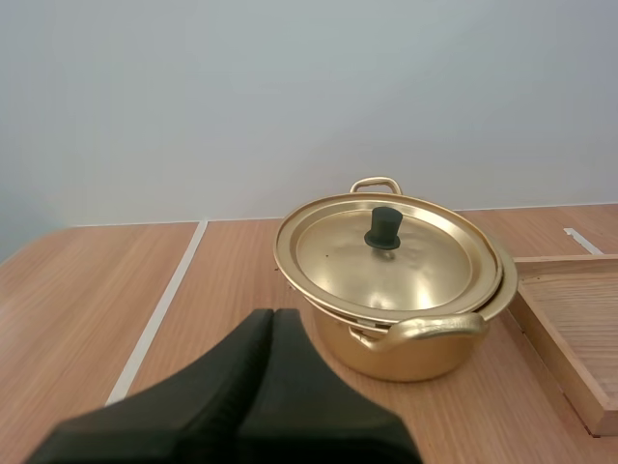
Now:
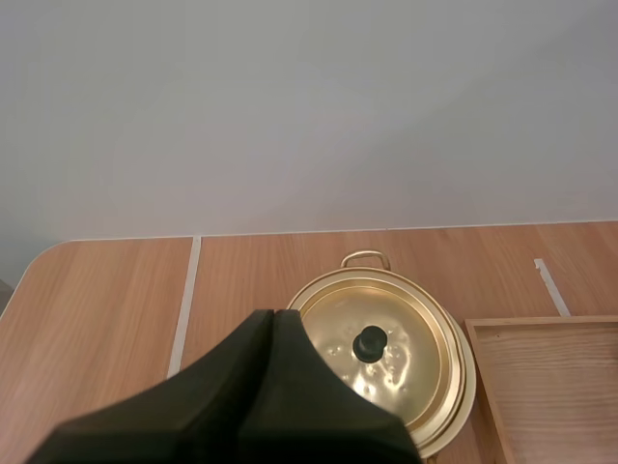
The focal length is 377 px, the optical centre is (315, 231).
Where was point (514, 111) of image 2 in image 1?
[507, 58]
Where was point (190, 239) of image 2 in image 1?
[196, 223]
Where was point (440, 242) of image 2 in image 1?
hidden
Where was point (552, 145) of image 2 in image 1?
[553, 99]
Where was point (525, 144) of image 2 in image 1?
[526, 98]
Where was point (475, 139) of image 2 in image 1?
[475, 92]
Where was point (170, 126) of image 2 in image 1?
[190, 77]
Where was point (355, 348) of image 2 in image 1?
[367, 237]
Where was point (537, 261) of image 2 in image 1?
[567, 230]
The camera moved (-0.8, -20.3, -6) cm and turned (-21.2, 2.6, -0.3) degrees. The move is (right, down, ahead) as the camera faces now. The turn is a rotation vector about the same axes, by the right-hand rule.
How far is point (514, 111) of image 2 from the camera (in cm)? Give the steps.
Same point in image 1: (507, 58)
Lens distortion: small
Corrected for the turn = (507, 58) rotated by (21.2, -2.6, 0.3) degrees = (540, -147)
Disparity in y = -147 − 111 = -258 px
Pixels from centre = -147 − 231 = -378 px
Depth = (focal length × move down − pixels from centre × move ahead) / disparity = (377 × (-20.3) − (-378) × (-6)) / (-258) = (-7653.1 − 2268) / (-258) = -9921.1 / (-258) = 38.5 cm
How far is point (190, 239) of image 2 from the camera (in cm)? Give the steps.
Same point in image 1: (196, 223)
Lens distortion: small
Corrected for the turn = (196, 223) rotated by (21.2, -2.6, 0.3) degrees = (166, 73)
Disparity in y = 73 − 239 = -166 px
Pixels from centre = 73 − 231 = -158 px
Depth = (focal length × move down − pixels from centre × move ahead) / disparity = (377 × (-20.3) − (-158) × (-6)) / (-166) = (-7653.1 − 948) / (-166) = -8601.1 / (-166) = 51.8 cm
